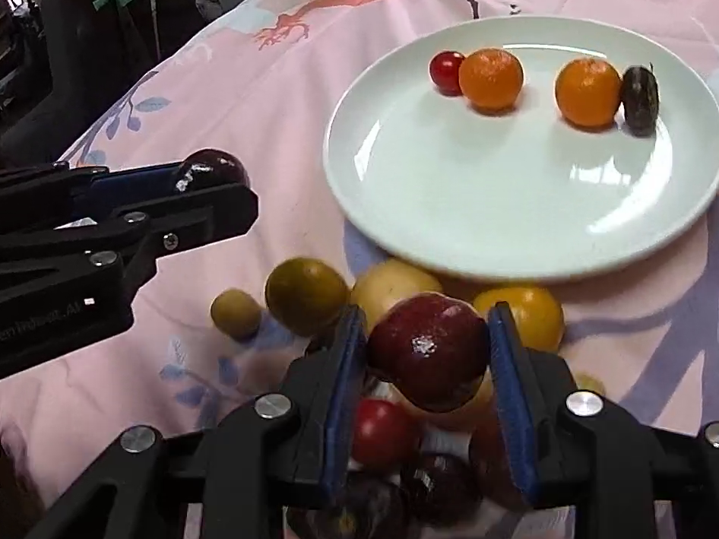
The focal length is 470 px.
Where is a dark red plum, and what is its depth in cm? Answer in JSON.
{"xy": [429, 356], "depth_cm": 10.5}
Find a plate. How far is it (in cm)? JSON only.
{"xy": [511, 220], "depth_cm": 25.9}
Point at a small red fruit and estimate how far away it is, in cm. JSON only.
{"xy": [447, 71], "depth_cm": 33.8}
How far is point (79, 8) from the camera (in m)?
1.486
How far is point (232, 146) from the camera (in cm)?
36.9
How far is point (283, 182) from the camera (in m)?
0.325
